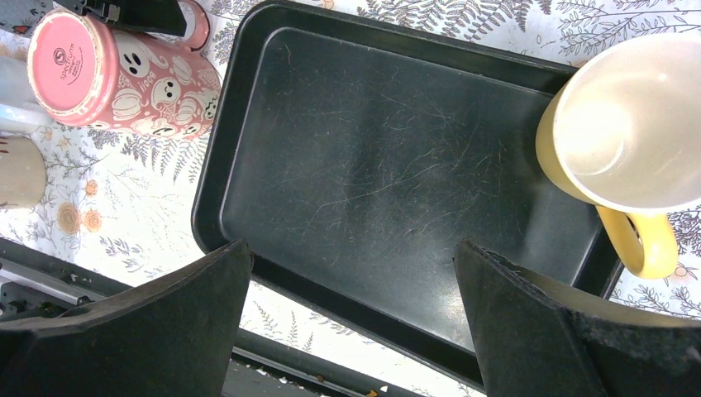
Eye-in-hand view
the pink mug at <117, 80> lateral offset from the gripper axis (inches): left: 6
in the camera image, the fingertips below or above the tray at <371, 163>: below
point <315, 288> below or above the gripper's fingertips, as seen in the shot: below
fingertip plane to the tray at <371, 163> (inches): 6
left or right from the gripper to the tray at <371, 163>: right
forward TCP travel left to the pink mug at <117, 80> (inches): 6
